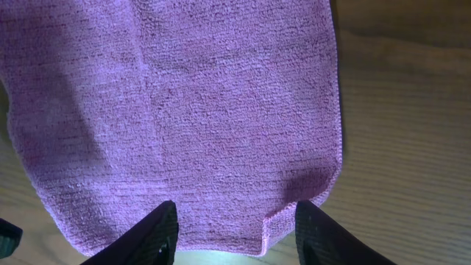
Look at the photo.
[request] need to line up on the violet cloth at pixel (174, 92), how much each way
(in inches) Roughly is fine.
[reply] 2 inches to the left, then 1 inch up
